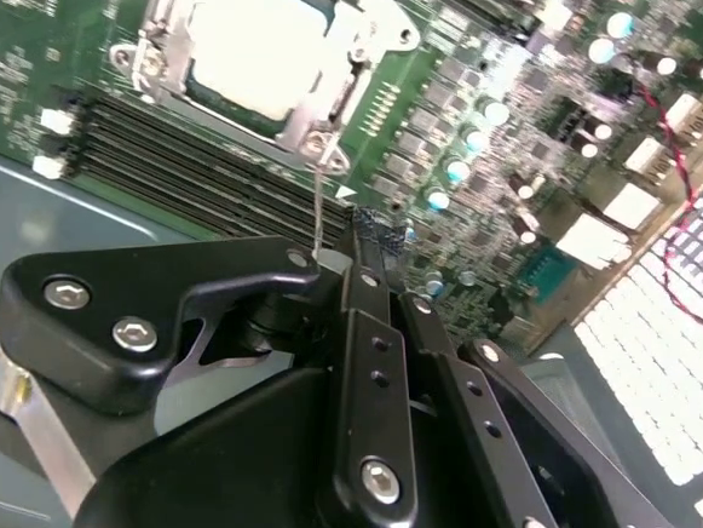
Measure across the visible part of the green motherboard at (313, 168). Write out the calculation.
True span ≈ 25.1 cm
Edge pixels: (34, 168), (672, 168)
Span in the image = 672 − 34 = 638 px
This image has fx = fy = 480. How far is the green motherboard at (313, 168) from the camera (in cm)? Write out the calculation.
Depth = focal length × true span ÷ span in the image = 480 × 25.1 ÷ 638 = 18.9 cm
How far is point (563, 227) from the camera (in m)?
0.19
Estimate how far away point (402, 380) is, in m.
0.09
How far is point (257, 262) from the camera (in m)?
0.10
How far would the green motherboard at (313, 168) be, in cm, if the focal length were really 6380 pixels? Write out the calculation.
Depth = focal length × true span ÷ span in the image = 6380 × 25.1 ÷ 638 = 251.0 cm
